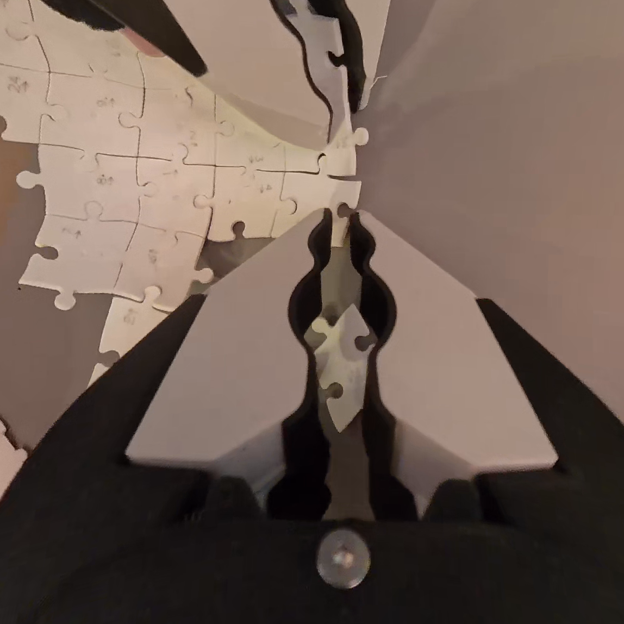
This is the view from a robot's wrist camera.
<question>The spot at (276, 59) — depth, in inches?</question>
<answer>4.1 inches.</answer>
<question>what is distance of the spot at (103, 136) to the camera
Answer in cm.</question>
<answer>15.0 centimetres.</answer>
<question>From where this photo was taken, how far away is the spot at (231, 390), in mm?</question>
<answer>77 millimetres.</answer>
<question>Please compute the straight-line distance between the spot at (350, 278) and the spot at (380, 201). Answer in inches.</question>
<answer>1.1 inches.</answer>
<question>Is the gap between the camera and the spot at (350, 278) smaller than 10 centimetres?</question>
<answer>No.</answer>
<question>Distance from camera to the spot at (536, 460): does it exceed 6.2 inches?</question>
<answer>No.</answer>
